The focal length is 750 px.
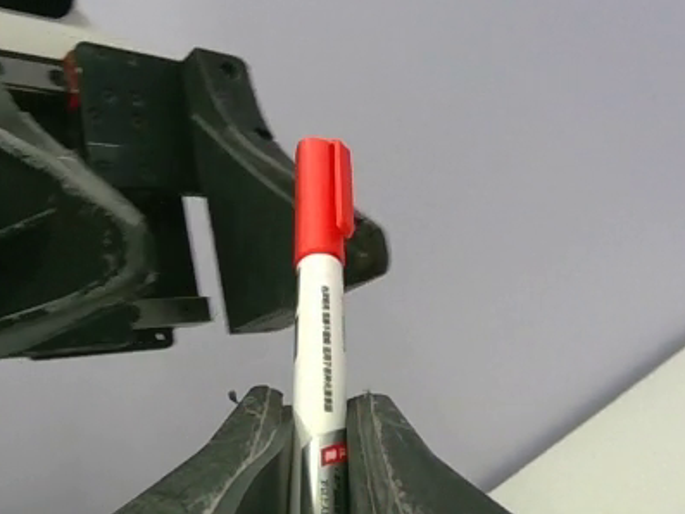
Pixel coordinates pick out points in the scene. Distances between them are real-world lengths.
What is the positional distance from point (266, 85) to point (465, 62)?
199 mm

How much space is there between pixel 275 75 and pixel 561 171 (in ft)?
1.033

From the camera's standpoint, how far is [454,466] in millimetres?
791

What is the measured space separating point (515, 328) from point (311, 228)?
66.5 centimetres

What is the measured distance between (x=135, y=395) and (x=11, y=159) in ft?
1.769

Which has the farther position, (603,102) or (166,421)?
(603,102)

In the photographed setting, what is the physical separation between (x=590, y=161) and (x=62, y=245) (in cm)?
72.0

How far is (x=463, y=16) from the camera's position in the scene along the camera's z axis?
2.444ft

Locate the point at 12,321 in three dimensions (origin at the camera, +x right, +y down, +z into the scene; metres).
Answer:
(-0.078, 0.015, 0.175)

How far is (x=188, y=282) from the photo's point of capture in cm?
26.4

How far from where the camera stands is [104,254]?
154mm

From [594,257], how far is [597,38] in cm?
22.7

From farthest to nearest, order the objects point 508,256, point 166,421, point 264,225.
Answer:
point 508,256 > point 166,421 > point 264,225

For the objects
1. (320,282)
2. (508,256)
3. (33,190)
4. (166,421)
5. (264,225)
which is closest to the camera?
(320,282)

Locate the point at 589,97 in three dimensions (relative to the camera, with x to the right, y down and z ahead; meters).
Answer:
(0.256, -0.165, 0.793)

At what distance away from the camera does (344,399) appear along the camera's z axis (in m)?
0.134

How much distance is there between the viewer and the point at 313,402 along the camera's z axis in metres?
0.130

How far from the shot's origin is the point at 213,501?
0.277 ft

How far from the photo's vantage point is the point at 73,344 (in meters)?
0.210

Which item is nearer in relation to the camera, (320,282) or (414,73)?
(320,282)

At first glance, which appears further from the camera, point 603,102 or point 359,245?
point 603,102

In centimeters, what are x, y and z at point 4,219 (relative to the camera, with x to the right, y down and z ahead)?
(-8.3, -0.9, 18.3)

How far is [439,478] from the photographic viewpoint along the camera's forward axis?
0.093 m
